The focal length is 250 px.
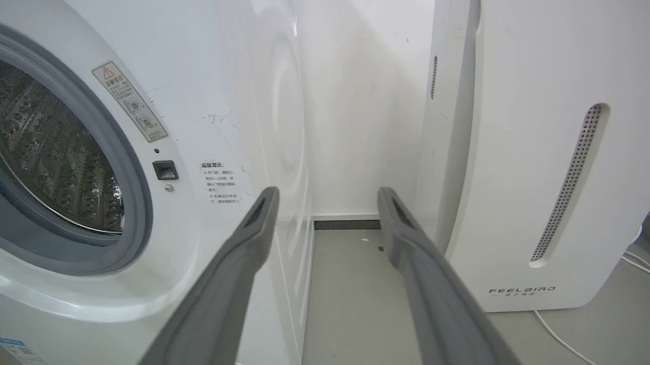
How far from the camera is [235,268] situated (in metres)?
0.073

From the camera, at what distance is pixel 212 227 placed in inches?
10.94

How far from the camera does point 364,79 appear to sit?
68.4 centimetres

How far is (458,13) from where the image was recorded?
0.364 m

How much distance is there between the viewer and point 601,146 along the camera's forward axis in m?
0.378

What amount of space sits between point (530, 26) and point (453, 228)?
1.102ft

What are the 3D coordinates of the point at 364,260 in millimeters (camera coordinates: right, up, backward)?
(130, -245, -772)

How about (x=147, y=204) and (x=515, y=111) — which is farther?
(x=515, y=111)

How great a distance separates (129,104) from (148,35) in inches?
3.12

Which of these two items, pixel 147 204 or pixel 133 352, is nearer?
pixel 147 204

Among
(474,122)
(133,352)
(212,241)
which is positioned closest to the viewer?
(212,241)

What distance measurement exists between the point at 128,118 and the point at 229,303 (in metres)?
0.269

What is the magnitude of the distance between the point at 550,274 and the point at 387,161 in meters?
0.468

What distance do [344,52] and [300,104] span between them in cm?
19.4

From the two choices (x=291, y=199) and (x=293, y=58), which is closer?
(x=291, y=199)

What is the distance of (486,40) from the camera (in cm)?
32.5

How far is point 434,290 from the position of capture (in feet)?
0.221

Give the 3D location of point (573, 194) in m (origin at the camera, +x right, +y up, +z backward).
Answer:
(0.438, -0.023, -0.418)

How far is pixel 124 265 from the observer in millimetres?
349

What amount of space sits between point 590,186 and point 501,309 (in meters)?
0.341

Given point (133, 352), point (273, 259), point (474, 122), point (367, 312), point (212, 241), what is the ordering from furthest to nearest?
point (367, 312) > point (133, 352) > point (474, 122) > point (273, 259) > point (212, 241)

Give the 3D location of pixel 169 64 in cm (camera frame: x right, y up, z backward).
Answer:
(-12.7, 9.8, -20.3)

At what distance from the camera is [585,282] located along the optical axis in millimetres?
519
